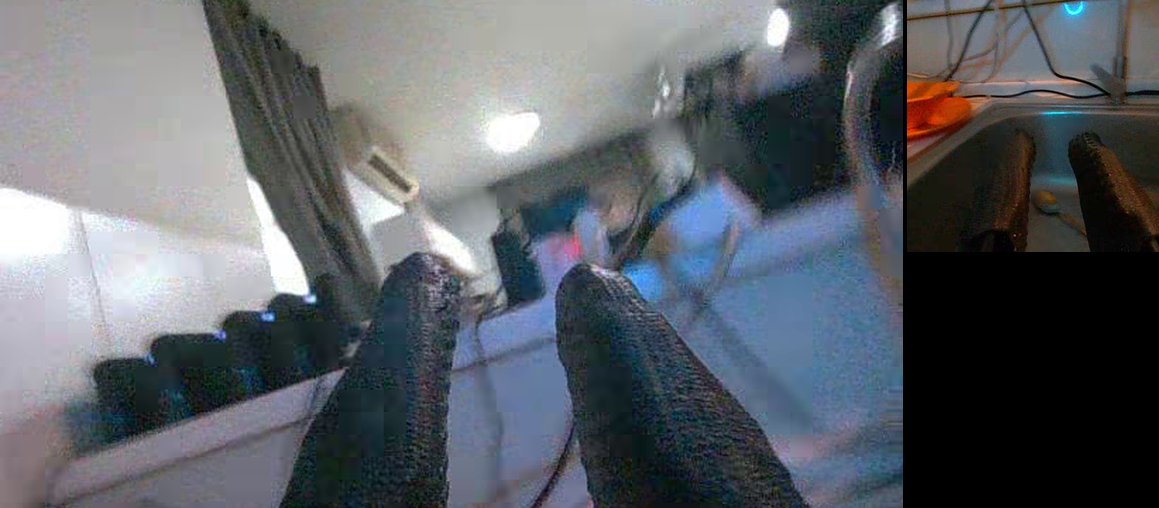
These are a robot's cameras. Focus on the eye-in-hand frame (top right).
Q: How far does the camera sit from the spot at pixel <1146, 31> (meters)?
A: The camera sees the spot at pixel <1146, 31> at a depth of 0.363 meters.
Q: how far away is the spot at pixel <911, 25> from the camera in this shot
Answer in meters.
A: From the lens, the spot at pixel <911, 25> is about 0.483 meters away.
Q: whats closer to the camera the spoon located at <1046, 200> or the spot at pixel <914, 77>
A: Comparing the spoon located at <1046, 200> with the spot at pixel <914, 77>, the nearer to the camera is the spoon located at <1046, 200>.
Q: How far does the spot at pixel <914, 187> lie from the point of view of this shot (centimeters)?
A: The estimated depth of the spot at pixel <914, 187> from the camera is 22.5 centimeters.
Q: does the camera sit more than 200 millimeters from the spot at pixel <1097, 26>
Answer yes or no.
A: yes
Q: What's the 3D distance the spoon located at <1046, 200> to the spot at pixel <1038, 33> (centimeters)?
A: The 3D distance between the spoon located at <1046, 200> and the spot at pixel <1038, 33> comes to 32.2 centimeters.
